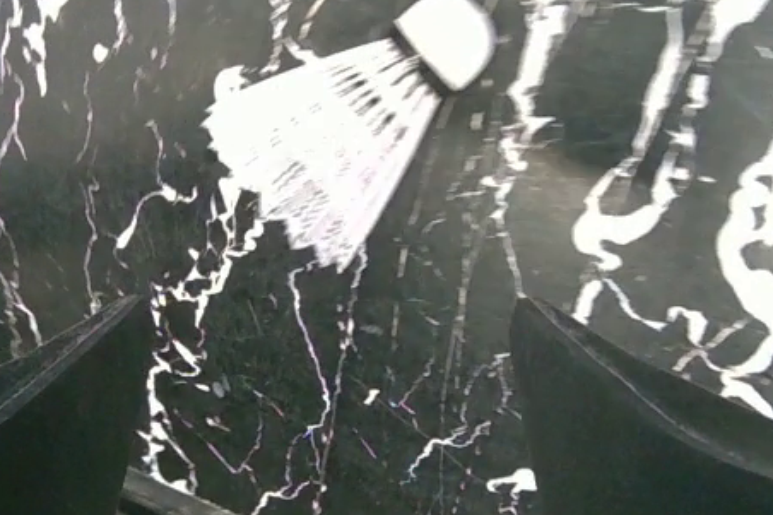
Along the approach direction, how far must the gripper still advance to reach the shuttlecock?
A. 167mm B. 103mm
Answer: B
